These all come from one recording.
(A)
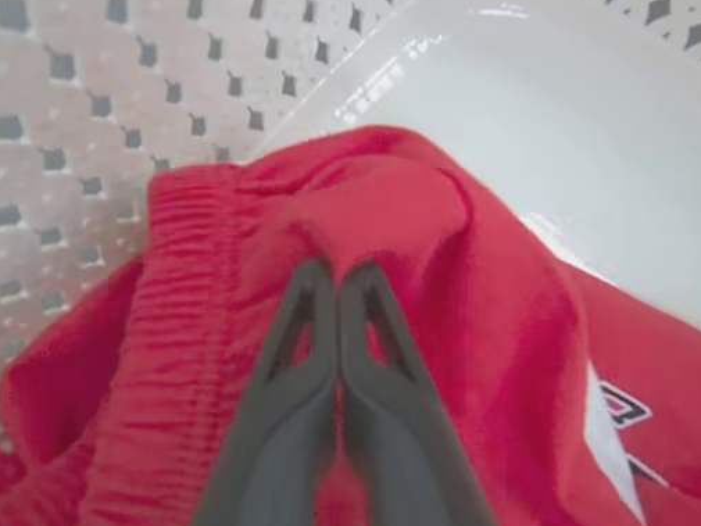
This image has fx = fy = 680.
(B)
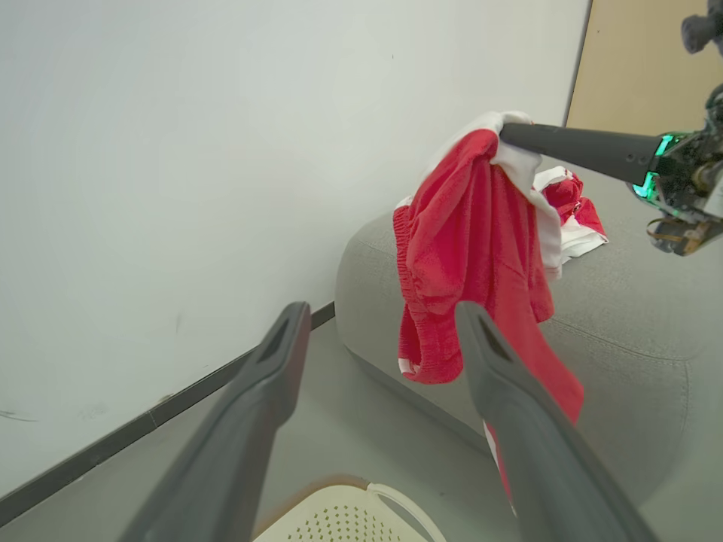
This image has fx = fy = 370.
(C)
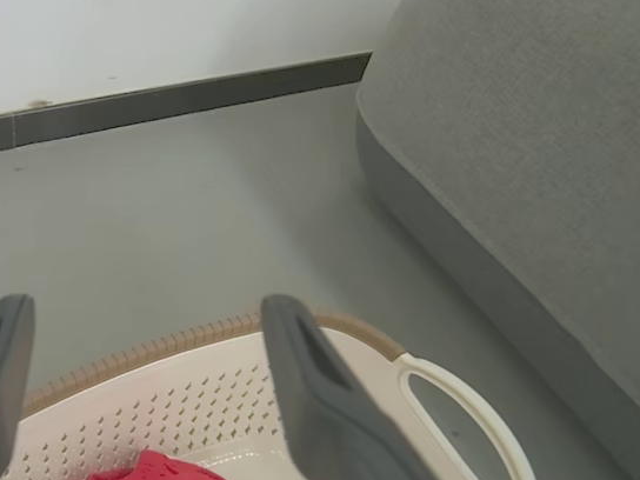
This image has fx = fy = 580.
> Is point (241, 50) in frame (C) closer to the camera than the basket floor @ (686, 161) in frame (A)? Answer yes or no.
No.
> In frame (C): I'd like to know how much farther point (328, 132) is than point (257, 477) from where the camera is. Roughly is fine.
Roughly 33 cm.
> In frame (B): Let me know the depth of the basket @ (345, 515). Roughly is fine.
Roughly 44 cm.
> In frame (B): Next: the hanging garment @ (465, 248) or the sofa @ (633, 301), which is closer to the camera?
The hanging garment.
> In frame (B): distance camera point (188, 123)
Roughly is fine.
Roughly 55 cm.
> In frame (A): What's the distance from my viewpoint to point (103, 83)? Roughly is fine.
Roughly 12 cm.
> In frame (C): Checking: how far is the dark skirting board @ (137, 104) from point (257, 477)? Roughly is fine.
Roughly 44 cm.
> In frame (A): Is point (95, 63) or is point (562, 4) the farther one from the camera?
Point (562, 4).
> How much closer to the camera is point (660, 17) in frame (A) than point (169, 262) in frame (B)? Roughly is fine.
47 cm.
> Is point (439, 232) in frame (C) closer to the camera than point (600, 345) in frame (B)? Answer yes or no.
No.
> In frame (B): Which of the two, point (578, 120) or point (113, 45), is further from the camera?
Point (578, 120).
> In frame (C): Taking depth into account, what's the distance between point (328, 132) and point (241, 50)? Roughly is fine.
Roughly 15 cm.
